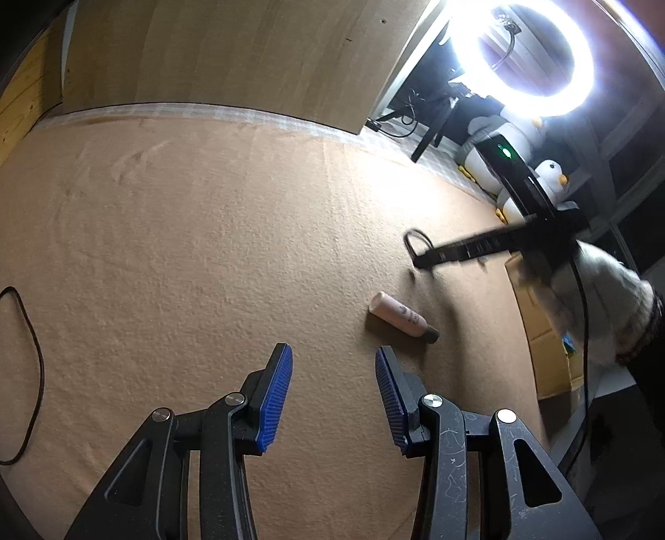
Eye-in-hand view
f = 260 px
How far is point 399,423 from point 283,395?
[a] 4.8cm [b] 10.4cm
a
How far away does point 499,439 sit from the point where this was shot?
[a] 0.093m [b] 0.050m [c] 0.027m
b
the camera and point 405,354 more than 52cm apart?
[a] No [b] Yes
a
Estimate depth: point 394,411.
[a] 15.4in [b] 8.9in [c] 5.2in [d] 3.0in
d
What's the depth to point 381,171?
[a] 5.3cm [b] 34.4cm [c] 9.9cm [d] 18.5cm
b
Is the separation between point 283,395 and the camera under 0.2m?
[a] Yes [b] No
a
